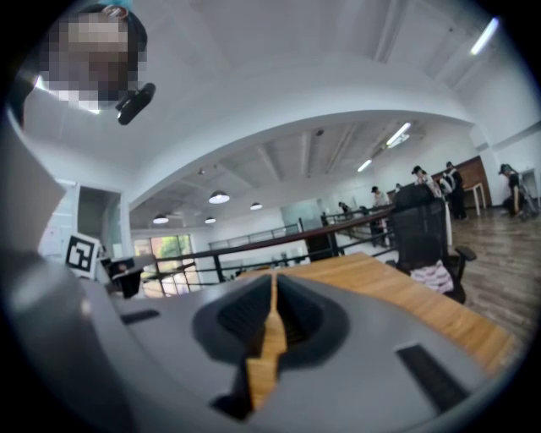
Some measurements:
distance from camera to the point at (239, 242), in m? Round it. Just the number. 6.74
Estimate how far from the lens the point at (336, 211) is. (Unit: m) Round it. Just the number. 5.84
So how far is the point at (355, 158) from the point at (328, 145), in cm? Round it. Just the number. 203
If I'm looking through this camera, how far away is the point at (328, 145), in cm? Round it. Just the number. 414
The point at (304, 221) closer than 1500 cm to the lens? yes
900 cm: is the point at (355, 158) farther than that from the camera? no
